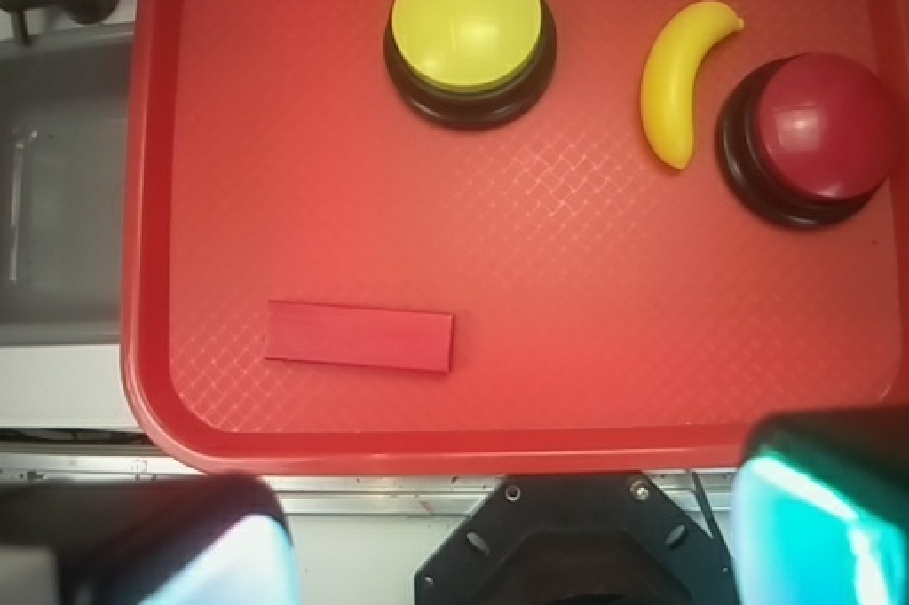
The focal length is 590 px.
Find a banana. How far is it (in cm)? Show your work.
Pixel: (677, 86)
Opposite edges: (651, 152), (712, 0)
Span in pixels = sqrt((712 - 651)**2 + (152 - 0)**2) = 164 px
Actual span ~ 8.3 cm
Depth = focal length * actual span / span in pixels = 590 * 8.3 / 164 = 29.9 cm
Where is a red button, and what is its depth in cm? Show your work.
Pixel: (815, 132)
Opposite edges: (825, 55), (825, 204)
Span in pixels = 204 - 55 = 149 px
Actual span ~ 7.0 cm
Depth = focal length * actual span / span in pixels = 590 * 7.0 / 149 = 27.7 cm
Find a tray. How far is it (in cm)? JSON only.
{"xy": [178, 400], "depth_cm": 28.7}
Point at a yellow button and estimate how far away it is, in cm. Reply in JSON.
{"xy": [469, 23], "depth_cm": 26.6}
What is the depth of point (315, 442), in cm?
28.3
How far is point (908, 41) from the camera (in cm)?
28.8
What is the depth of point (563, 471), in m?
0.277
